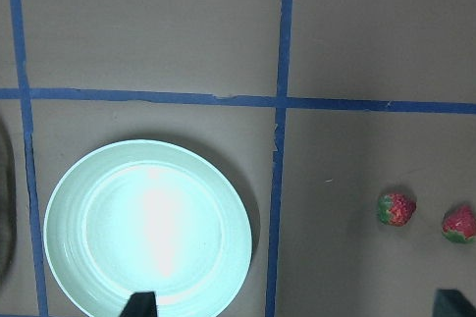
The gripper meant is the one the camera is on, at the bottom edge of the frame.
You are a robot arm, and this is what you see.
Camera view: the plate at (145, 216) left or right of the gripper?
Left.

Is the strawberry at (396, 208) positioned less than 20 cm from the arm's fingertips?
No.

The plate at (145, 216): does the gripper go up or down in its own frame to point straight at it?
Down.

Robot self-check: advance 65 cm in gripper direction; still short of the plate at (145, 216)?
No.

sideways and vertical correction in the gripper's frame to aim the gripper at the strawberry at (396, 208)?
10.7 cm to the right, 3.1 cm down.

